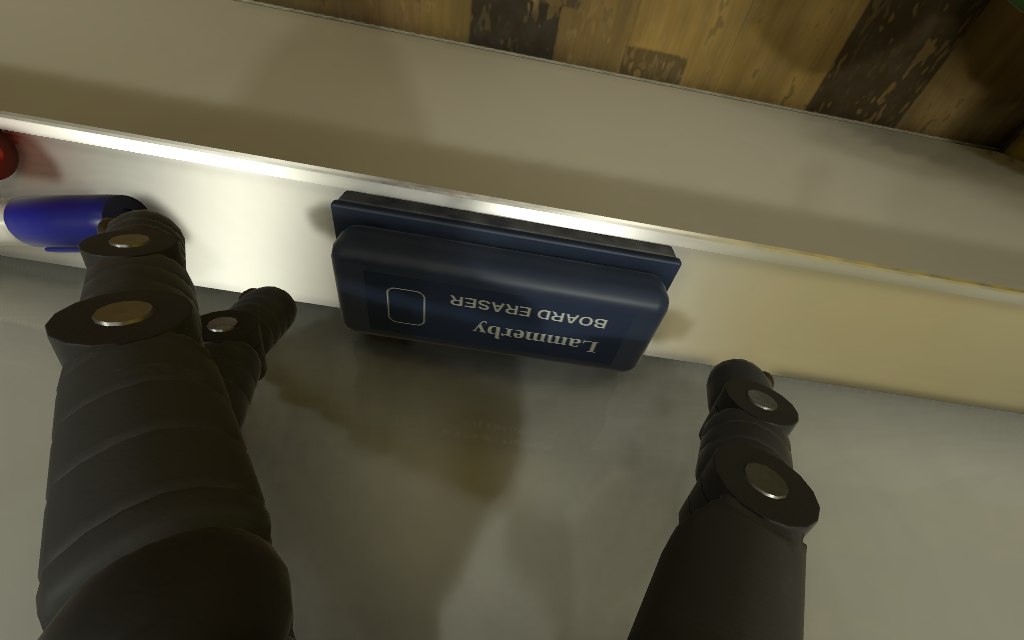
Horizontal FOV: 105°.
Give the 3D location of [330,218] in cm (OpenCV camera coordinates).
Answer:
(-6.9, -3.8, 15.1)

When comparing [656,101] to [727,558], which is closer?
[727,558]

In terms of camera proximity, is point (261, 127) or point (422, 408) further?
point (261, 127)

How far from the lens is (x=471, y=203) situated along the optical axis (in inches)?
5.30

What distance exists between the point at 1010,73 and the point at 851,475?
1.092 metres

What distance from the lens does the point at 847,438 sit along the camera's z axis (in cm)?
17.0

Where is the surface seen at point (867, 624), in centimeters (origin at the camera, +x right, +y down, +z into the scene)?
(10.5, 9.0, 11.8)

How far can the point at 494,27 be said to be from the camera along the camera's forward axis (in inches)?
28.57

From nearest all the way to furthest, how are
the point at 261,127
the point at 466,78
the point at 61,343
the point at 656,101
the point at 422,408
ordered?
1. the point at 61,343
2. the point at 422,408
3. the point at 261,127
4. the point at 466,78
5. the point at 656,101

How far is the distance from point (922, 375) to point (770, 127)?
60.5 cm

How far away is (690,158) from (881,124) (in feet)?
2.193

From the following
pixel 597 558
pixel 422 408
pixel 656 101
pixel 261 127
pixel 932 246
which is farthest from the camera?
pixel 656 101

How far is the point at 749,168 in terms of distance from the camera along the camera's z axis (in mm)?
459

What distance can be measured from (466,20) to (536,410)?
0.815m

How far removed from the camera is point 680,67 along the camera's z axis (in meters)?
0.750

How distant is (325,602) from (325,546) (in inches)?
0.53

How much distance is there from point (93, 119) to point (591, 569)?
43.6 centimetres

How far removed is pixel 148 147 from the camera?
0.128 meters

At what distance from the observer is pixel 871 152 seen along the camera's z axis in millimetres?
621

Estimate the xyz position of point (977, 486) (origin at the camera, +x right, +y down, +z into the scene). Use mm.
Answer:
(189, 68, 162)

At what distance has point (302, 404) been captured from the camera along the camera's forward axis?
0.463ft

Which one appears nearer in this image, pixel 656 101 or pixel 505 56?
pixel 656 101

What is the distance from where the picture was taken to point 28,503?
0.351 ft
